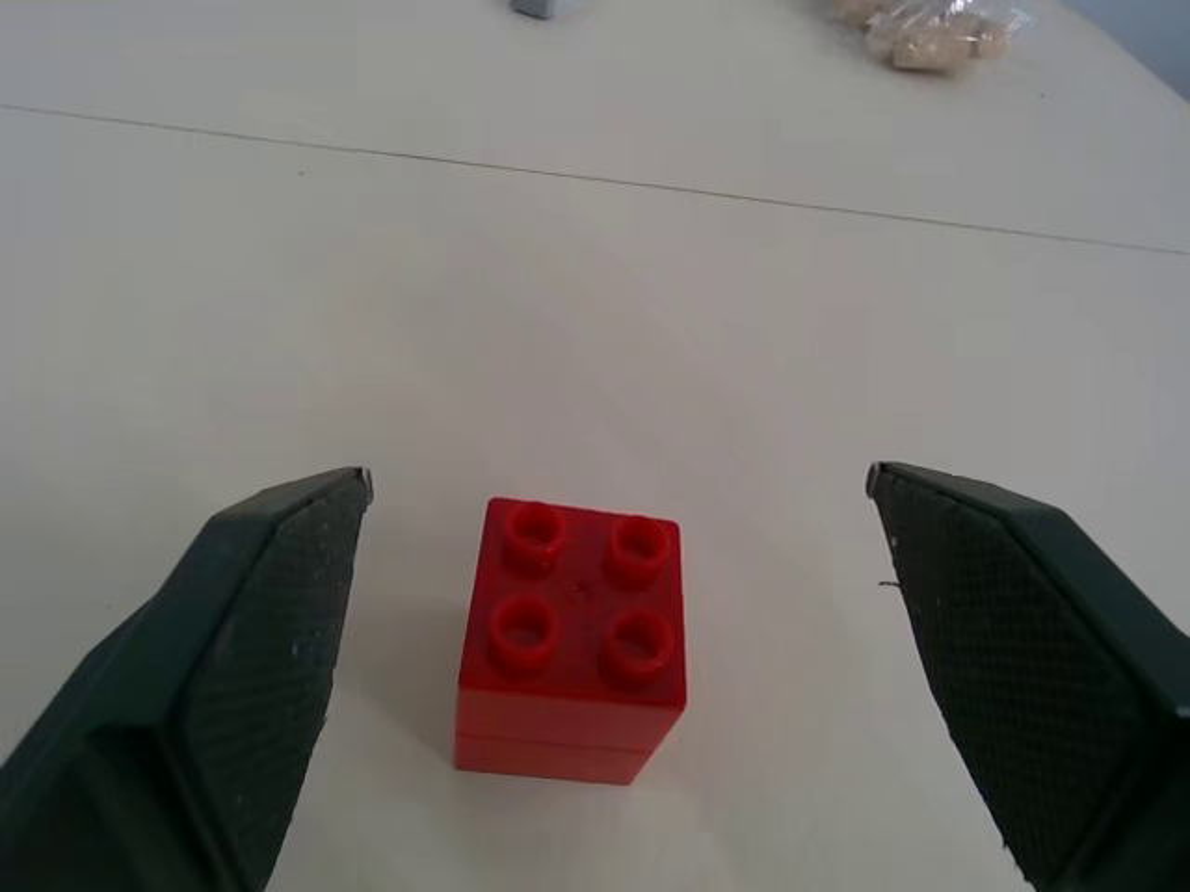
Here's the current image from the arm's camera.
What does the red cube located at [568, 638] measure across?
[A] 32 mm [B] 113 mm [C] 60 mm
A
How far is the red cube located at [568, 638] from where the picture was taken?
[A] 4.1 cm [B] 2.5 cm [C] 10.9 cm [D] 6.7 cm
C
